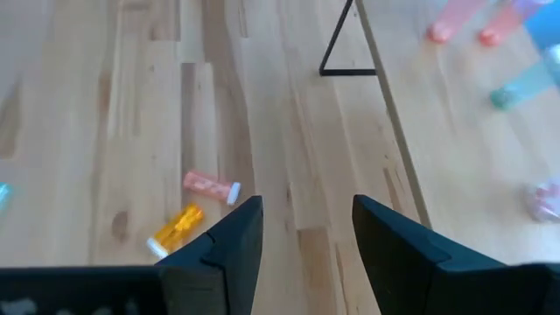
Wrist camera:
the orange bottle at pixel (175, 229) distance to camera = 0.31 meters.
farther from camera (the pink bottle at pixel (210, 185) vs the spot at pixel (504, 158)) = The pink bottle at pixel (210, 185).
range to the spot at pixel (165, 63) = 0.39 meters.
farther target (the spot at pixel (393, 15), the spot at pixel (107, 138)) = The spot at pixel (107, 138).
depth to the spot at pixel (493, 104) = 0.27 meters.
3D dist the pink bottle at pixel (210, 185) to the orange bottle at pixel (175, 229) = 0.06 meters.
